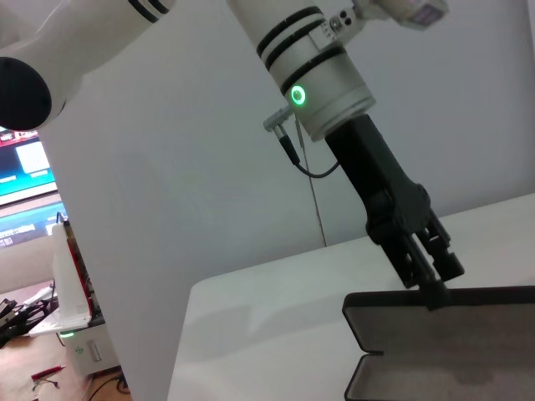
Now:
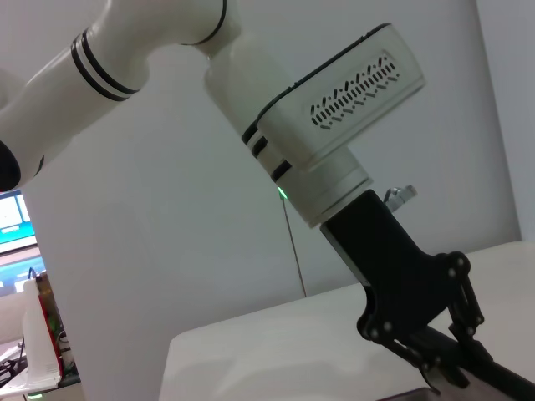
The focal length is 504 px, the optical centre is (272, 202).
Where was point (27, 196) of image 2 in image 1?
[46, 142]
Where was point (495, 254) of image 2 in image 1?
[523, 205]
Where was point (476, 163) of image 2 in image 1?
[509, 109]
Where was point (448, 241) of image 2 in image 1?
[475, 191]
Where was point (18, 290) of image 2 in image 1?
[49, 233]
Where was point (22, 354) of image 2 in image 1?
[54, 295]
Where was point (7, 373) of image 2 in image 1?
[41, 312]
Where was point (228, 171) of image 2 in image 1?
[247, 118]
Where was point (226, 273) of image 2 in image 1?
[246, 222]
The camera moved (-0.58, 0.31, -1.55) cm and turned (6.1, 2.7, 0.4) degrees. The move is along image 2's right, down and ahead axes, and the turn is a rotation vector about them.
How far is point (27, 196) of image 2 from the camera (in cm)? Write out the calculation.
Same point in image 1: (46, 142)
Lens distortion: small
Without the rotation = (46, 142) rotated by (-6.1, -2.7, -0.4) degrees = (18, 197)
Parallax in x = 18 - 27 = -9 px, too small to triangulate
Depth by eye ≈ 75.6 cm
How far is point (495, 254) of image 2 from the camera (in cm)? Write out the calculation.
Same point in image 1: (523, 205)
Lens distortion: small
Without the rotation = (523, 205) rotated by (-6.1, -2.7, -0.4) degrees = (496, 257)
Parallax in y = 257 - 254 = 3 px, too small to triangulate
Depth by eye ≈ 81.5 cm
